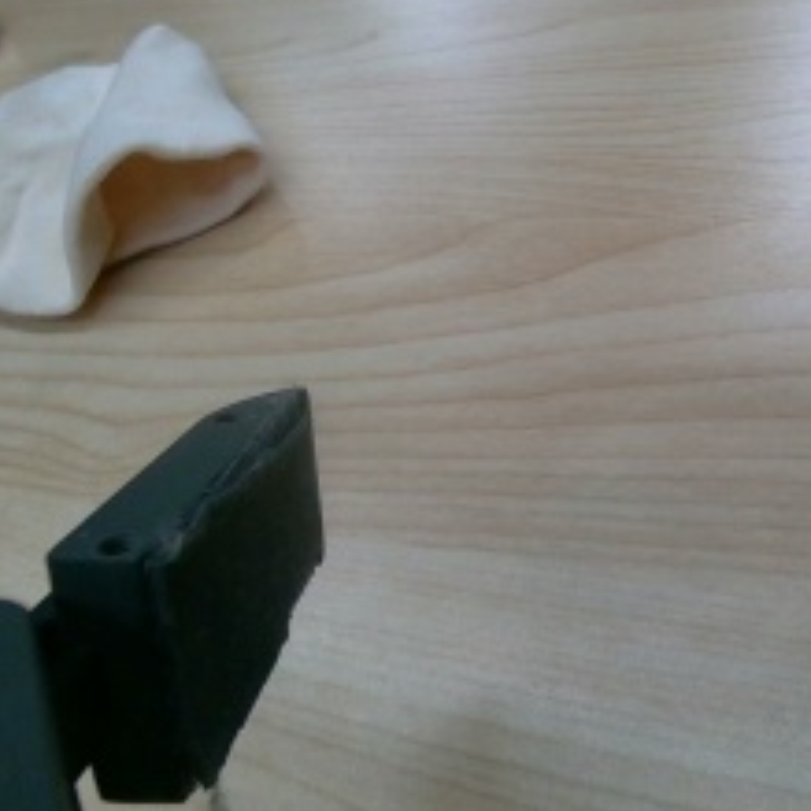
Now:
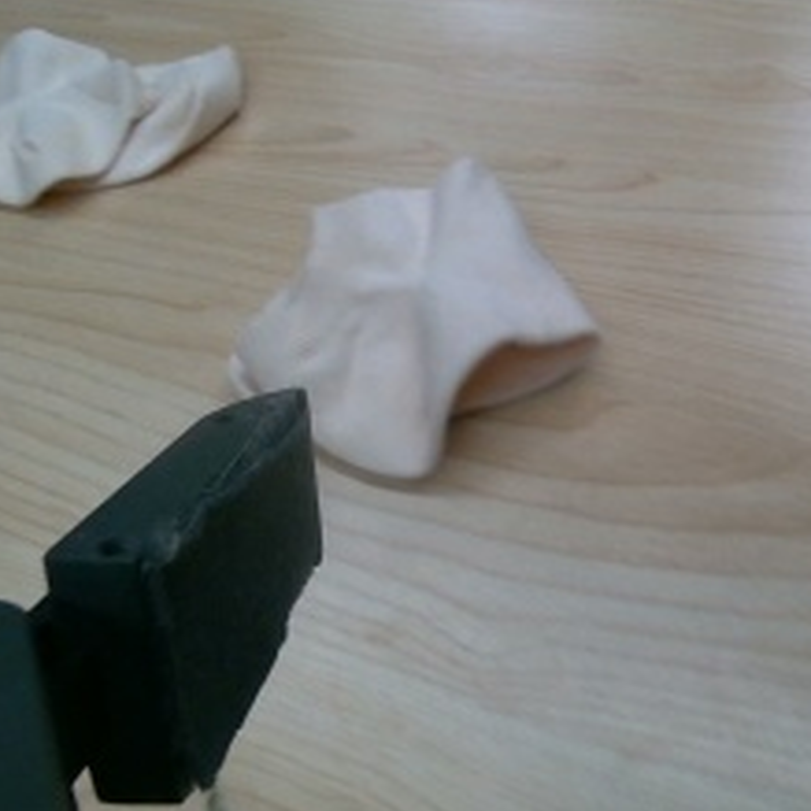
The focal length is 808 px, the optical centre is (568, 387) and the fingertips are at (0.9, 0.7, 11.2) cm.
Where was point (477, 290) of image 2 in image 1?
[127, 121]
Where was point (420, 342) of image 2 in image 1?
[76, 184]
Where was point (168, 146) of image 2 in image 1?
out of view
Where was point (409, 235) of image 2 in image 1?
[87, 99]
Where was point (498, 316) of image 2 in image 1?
[139, 136]
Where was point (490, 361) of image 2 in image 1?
[120, 173]
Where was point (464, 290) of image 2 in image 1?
[115, 124]
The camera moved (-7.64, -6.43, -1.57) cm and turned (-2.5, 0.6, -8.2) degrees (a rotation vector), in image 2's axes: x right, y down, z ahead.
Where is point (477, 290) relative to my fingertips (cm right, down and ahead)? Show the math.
In image 1: (127, 121)
Lens distortion: small
Without the rotation = (127, 121) rotated by (2.5, -0.6, 8.2) degrees = (154, 17)
Disparity in x = 154 - 477 = -323 px
Pixels from centre = 154 - 568 = -414 px
Depth = (focal length * move right - pixels from centre * move ahead) / disparity = (808 * (-7.64) - (-414) * (-1.57)) / (-323) = (-6173.12 - 649.98) / (-323) = -6823.1 / (-323) = 21.1 cm
Right of the camera = (x - centre x) * depth / focal length = (477 - 568) * 21.1 / 808 = -2.4 cm
Down from the camera = (y - centre y) * depth / focal length = (290 - 387) * 21.1 / 808 = -2.5 cm
From the fingertips = (right, down, depth) - fingertips = (-2.4, -2.5, 21.1) - (0.9, 0.7, 11.2) = (-3.3, -3.2, 9.9) cm
Between the fingers? no
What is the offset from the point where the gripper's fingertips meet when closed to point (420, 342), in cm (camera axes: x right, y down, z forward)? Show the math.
In image 1: (76, 184)
Lens distortion: small
Without the rotation = (76, 184) rotated by (2.5, -0.6, 8.2) degrees = (95, 74)
Disparity in x = 95 - 420 = -325 px
Pixels from centre = 95 - 568 = -473 px
Depth = (focal length * move right - pixels from centre * move ahead) / disparity = (808 * (-7.64) - (-473) * (-1.57)) / (-325) = (-6173.12 - 742.61) / (-325) = -6915.73 / (-325) = 21.3 cm
Right of the camera = (x - centre x) * depth / focal length = (420 - 568) * 21.3 / 808 = -3.9 cm
Down from the camera = (y - centre y) * depth / focal length = (342 - 387) * 21.3 / 808 = -1.2 cm
From the fingertips = (right, down, depth) - fingertips = (-3.9, -1.2, 21.3) - (0.9, 0.7, 11.2) = (-4.8, -1.9, 10.1) cm
Between the fingers? no
